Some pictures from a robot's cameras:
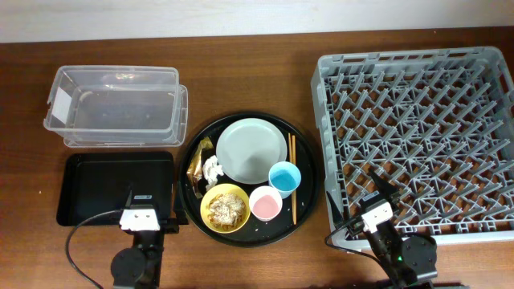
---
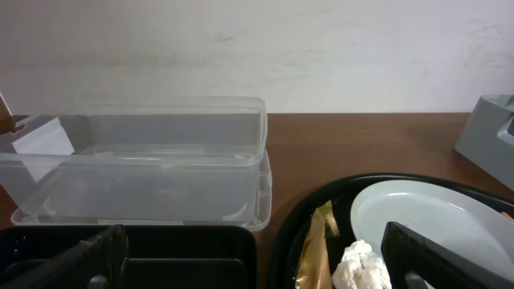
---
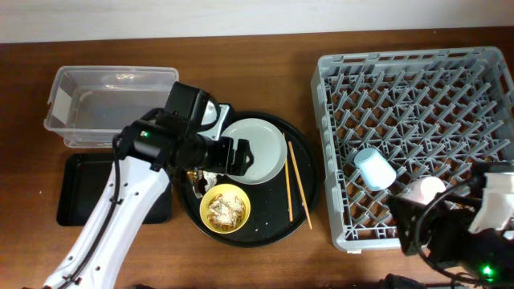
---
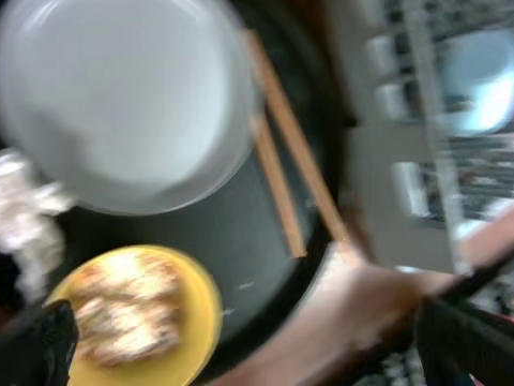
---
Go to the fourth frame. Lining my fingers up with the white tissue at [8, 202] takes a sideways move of 15.0 centimetres to the left.
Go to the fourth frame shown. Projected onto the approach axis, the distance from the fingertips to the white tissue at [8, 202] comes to 12.1 centimetres.
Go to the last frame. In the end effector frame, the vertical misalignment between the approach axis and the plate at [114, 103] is 1.7 centimetres up.
